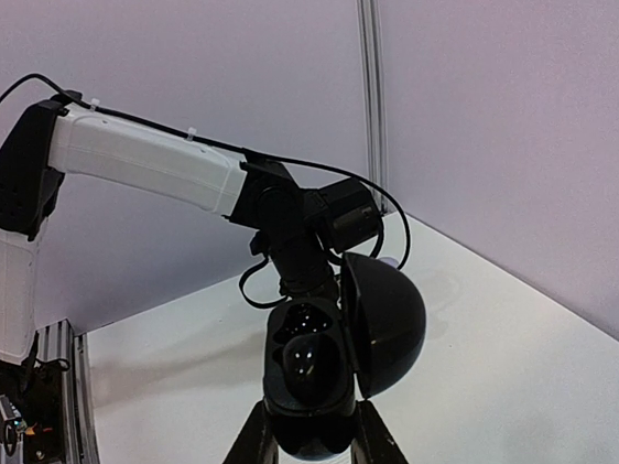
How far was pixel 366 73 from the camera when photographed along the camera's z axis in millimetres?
727

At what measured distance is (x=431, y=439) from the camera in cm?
37.3

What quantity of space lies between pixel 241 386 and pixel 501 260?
0.486 meters

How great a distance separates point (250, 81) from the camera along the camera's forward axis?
2.052ft

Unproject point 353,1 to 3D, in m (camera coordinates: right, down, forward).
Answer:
(0.087, -0.459, 0.650)

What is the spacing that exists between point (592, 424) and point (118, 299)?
0.798m

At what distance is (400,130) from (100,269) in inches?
25.49

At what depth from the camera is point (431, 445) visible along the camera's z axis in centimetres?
36.5

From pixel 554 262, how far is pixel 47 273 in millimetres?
869

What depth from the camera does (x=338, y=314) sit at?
0.328 feet

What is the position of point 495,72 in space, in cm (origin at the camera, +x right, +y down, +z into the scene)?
(28.6, -24.4, 49.3)

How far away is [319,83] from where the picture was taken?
2.280ft

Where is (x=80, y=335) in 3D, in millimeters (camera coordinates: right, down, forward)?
(-422, 193, 589)

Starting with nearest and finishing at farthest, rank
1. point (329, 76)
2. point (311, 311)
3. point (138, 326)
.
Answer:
point (311, 311), point (138, 326), point (329, 76)

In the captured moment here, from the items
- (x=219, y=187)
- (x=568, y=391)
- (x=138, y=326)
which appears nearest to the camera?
(x=219, y=187)

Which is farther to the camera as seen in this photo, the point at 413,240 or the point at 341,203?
the point at 413,240

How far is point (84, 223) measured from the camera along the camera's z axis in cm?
57.2

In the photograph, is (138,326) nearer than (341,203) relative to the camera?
No

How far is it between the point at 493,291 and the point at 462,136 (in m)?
0.271

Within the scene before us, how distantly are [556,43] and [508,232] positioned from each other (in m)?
0.322

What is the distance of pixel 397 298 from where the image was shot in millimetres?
83

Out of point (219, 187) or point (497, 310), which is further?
point (497, 310)

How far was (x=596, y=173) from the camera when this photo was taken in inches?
15.92
